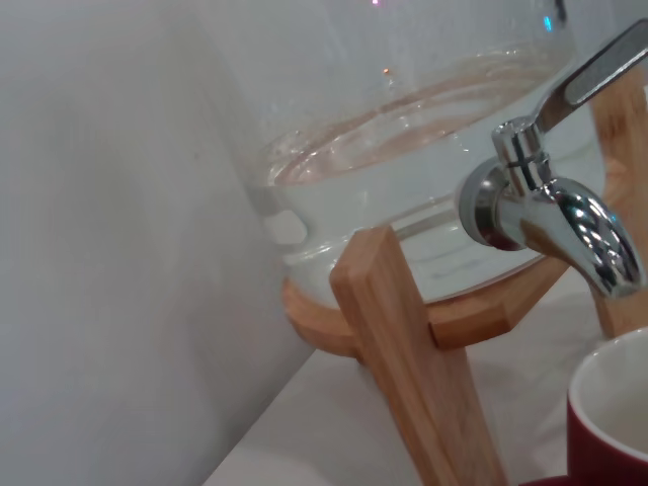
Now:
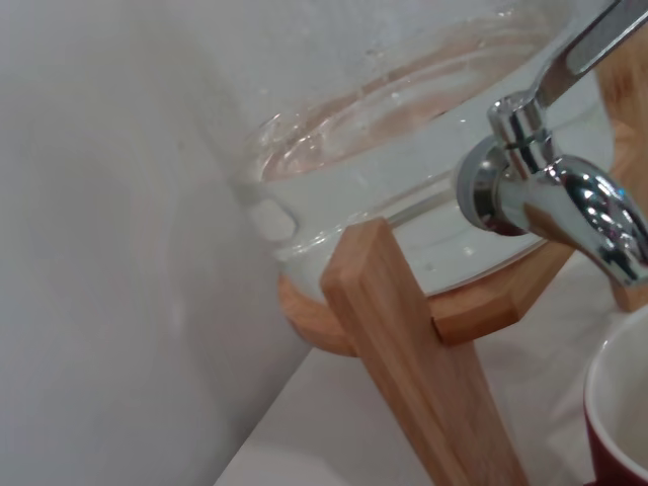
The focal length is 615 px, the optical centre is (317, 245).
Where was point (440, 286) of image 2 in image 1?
[438, 295]
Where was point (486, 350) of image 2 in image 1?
[477, 368]
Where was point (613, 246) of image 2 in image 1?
[601, 262]
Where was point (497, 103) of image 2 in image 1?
[501, 126]
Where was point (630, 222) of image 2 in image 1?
[617, 241]
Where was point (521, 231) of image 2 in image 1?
[517, 246]
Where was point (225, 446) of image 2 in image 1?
[217, 448]
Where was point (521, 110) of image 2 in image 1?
[523, 133]
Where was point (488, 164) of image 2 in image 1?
[489, 184]
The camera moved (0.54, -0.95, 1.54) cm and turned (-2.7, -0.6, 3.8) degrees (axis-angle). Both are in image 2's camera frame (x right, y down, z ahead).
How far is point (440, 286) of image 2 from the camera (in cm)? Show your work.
Match in image 1: (438, 295)
Lens distortion: small
Without the rotation = (438, 295) rotated by (2.7, 0.6, -3.8) degrees = (446, 258)
Parallax in y = 258 − 286 = -28 px
Pixels from centre = 258 − 245 = 13 px
Depth = (focal length × move down − pixels from centre × move ahead) ÷ parallax = (615 × (-0.95) − 13 × 1.54) ÷ (-28) = (-584.25 − 20.02) ÷ (-28) = -604.27 ÷ (-28) = 21.6 cm
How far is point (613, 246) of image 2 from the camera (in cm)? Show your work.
Match in image 1: (601, 262)
Lens distortion: small
Without the rotation = (601, 262) rotated by (2.7, 0.6, -3.8) degrees = (609, 214)
Parallax in y = 214 − 246 = -32 px
Pixels from centre = 214 − 245 = -31 px
Depth = (focal length × move down − pixels from centre × move ahead) ÷ parallax = (615 × (-0.95) − (-31) × 1.54) ÷ (-32) = (-584.25 − (-47.74)) ÷ (-32) = -536.51 ÷ (-32) = 16.8 cm
